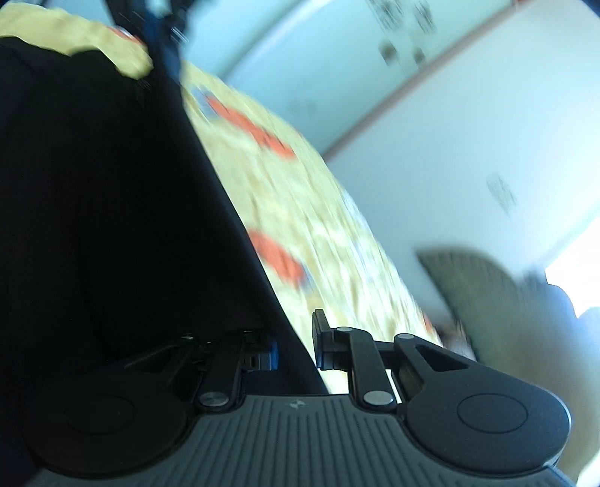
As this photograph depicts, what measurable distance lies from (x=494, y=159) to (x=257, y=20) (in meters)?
1.233

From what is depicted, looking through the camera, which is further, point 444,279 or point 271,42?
point 444,279

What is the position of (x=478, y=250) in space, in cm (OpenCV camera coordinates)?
(87.0, -0.5, 114.9)

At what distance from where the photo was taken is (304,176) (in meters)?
0.475

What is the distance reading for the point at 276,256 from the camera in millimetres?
261

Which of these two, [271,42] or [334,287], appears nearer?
[334,287]

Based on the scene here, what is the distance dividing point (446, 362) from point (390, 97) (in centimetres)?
161.0

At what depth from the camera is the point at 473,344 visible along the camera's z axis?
1.095 meters

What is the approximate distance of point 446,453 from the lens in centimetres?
3.7

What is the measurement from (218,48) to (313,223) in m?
0.786

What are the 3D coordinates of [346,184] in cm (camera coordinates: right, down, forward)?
(27.4, -38.0, 152.7)

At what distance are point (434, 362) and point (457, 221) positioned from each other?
136.3 centimetres

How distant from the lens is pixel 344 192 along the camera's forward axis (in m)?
0.648

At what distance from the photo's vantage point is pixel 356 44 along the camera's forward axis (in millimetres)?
915

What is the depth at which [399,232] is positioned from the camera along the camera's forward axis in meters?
1.363

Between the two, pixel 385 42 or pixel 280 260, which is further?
pixel 385 42

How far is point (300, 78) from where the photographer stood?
3.209ft

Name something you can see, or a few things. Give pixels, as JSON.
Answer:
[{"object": "pants", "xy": [104, 194]}]
